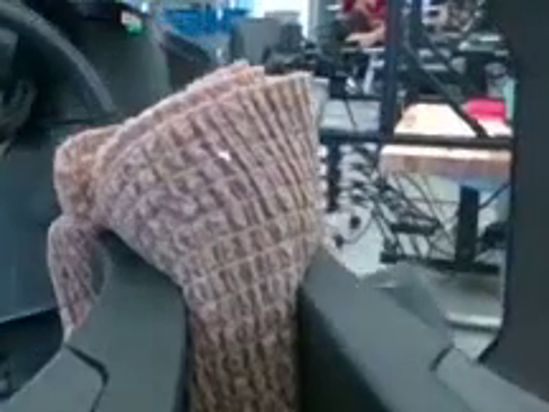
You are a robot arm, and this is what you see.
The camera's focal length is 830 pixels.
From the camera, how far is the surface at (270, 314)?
~9.2 centimeters.

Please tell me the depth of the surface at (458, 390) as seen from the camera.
~7.1 centimeters.

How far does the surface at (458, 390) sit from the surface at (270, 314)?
~2.6 centimeters.

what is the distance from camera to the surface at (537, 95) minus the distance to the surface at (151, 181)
~35.1 centimeters.

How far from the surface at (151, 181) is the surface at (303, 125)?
~2.1 centimeters.

